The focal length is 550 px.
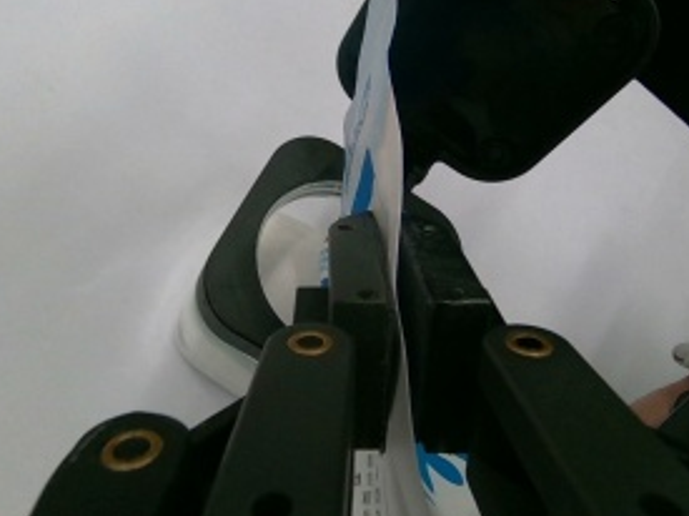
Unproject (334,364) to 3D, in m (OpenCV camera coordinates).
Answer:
(-0.001, 0.014, 0.070)

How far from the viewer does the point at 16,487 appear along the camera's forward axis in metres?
0.183

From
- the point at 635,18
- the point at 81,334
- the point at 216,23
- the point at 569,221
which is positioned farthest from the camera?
the point at 569,221

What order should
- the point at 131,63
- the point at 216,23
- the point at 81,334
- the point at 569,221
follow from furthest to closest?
the point at 569,221 > the point at 216,23 > the point at 131,63 > the point at 81,334

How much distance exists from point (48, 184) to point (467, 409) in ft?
0.671

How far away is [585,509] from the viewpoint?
0.163ft

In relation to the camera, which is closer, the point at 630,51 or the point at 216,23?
the point at 630,51

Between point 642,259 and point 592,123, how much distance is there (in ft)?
0.318

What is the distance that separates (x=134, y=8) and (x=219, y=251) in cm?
17.8

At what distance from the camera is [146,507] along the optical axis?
51mm

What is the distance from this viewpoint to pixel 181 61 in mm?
265

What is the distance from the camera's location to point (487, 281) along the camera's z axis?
290mm

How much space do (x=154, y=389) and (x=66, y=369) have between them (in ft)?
0.108

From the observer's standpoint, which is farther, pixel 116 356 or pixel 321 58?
pixel 321 58

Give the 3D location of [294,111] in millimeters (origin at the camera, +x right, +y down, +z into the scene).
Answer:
(-26, -76, 280)

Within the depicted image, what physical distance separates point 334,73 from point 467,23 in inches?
6.18

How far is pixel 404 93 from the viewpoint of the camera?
171 mm

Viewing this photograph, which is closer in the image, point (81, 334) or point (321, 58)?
point (81, 334)

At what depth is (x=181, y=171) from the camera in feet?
0.804

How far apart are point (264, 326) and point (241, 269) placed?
0.018 m

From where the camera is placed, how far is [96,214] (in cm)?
22.4

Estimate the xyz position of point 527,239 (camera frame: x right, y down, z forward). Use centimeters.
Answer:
(10.4, -1.1, 31.2)

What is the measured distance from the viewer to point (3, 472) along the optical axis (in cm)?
18.3
